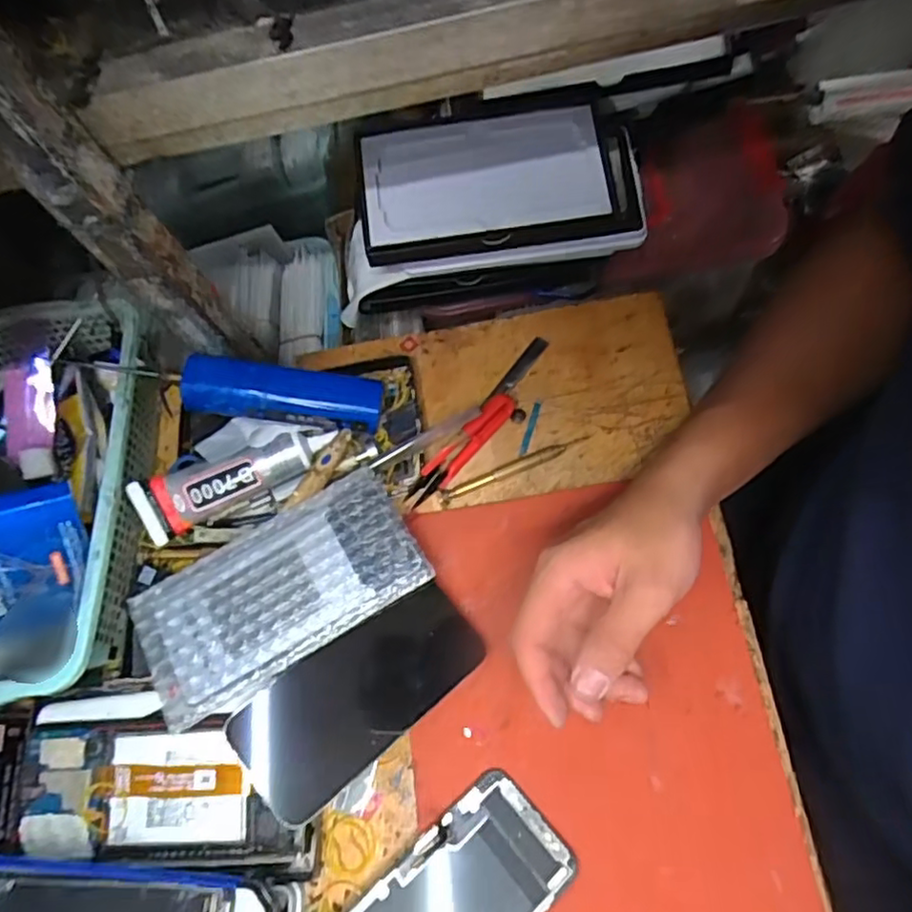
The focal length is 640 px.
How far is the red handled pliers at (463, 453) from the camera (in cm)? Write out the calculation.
Opposite edges: (404, 504), (513, 398)
Real span across the view ~ 10.5 cm
Span in pixels = sqrt((513 - 404)**2 + (504 - 398)**2) = 152 px
Distance = focal length * real span / span in pixels = 640 * 10.5 / 152 = 44.2 cm
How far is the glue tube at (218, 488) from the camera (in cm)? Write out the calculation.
Opposite edges: (144, 527), (337, 432)
Real span across the view ~ 14.9 cm
Span in pixels = sqrt((337 - 144)**2 + (527 - 432)**2) = 215 px
Distance = focal length * real span / span in pixels = 640 * 14.9 / 215 = 44.4 cm
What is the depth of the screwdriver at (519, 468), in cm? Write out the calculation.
Opposite edges: (441, 500), (585, 436)
Real span across the view ~ 10.9 cm
Span in pixels = sqrt((585 - 441)**2 + (500 - 436)**2) = 158 px
Distance = focal length * real span / span in pixels = 640 * 10.9 / 158 = 44.2 cm
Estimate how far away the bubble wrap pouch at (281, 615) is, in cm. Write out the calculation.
Opposite edges: (151, 679), (409, 530)
Real span across the view ~ 18.8 cm
Span in pixels = sqrt((409 - 151)**2 + (679 - 530)**2) = 298 px
Distance = focal length * real span / span in pixels = 640 * 18.8 / 298 = 40.4 cm
